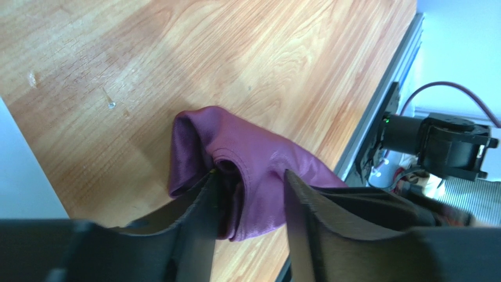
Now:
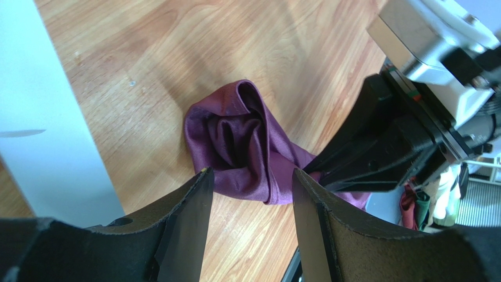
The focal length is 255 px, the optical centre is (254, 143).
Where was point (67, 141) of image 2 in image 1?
[17, 202]
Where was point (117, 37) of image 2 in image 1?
[91, 47]
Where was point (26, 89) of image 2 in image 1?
out of view
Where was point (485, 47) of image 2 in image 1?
out of view
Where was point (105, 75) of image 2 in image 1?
[74, 98]
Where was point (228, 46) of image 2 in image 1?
[232, 50]
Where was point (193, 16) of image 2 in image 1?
[191, 15]
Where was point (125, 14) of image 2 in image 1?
[102, 15]
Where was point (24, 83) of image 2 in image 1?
out of view
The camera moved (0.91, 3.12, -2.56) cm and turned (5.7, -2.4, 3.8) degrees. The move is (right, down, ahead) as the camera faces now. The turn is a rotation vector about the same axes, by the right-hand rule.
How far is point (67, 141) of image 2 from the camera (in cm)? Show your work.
Match in image 1: (17, 202)
Lens distortion: small
Without the rotation = (17, 202) rotated by (-5.7, 2.4, -3.8) degrees = (34, 242)
Parallax in y = 242 - 141 = 101 px
Pixels from centre = 242 - 143 = 99 px
Depth = (focal length · move down - pixels from centre · move ahead) / parallax = (255 · 3.12 - 99 · (-2.56)) / 101 = (795.6 - (-253.44)) / 101 = 1049.04 / 101 = 10.4 cm
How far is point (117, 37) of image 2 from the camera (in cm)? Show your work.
Match in image 1: (91, 47)
Lens distortion: small
Without the rotation = (91, 47) rotated by (-5.7, 2.4, -3.8) degrees = (105, 87)
Parallax in y = 87 - 37 = 50 px
Pixels from centre = 87 - 143 = -56 px
Depth = (focal length · move down - pixels from centre · move ahead) / parallax = (255 · 3.12 - (-56) · (-2.56)) / 50 = (795.6 - 143.36) / 50 = 652.24 / 50 = 13.0 cm
